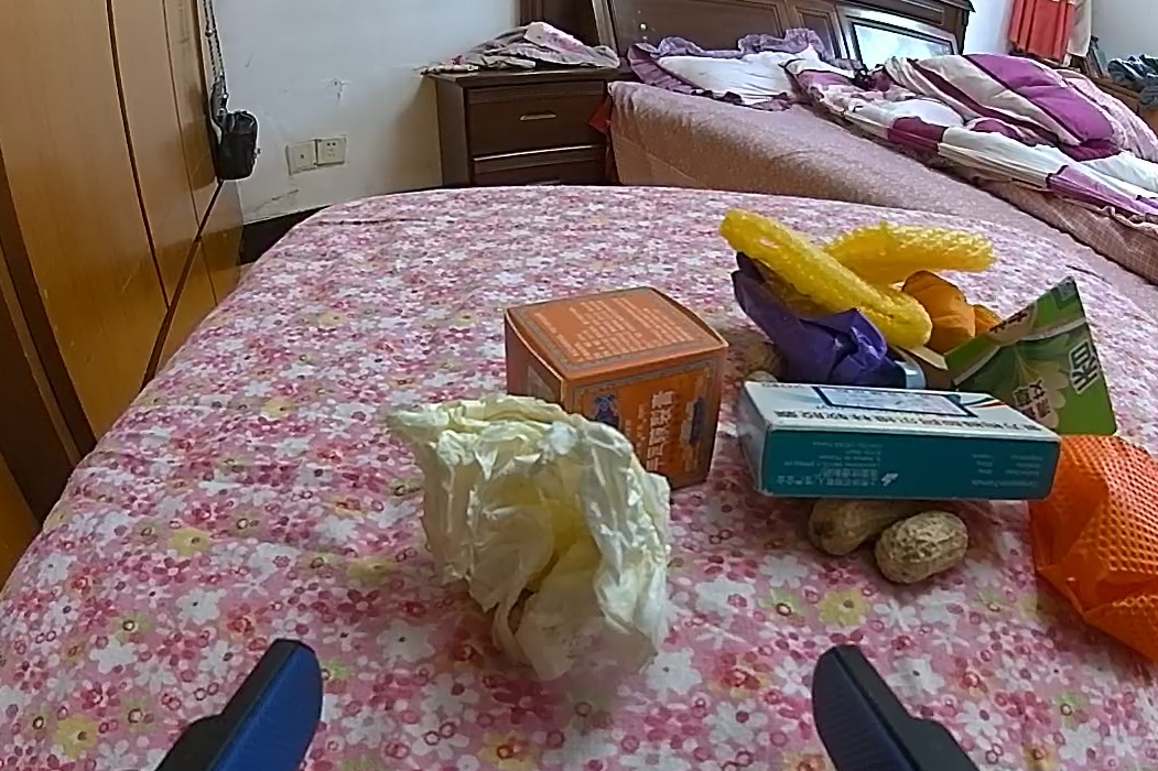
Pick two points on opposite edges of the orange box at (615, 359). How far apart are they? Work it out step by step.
True size ~ 6.2 cm
Endpoints: (520, 305), (718, 418)
Size in the image = sqrt((718 - 520)**2 + (418 - 305)**2) = 228 px
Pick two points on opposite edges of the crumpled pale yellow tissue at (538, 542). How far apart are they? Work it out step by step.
True size ~ 6.3 cm
Endpoints: (522, 395), (553, 680)
Size in the image = sqrt((553 - 522)**2 + (680 - 395)**2) = 287 px
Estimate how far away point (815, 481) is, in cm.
16.3
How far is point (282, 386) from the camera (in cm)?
23.6
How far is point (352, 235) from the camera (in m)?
0.37
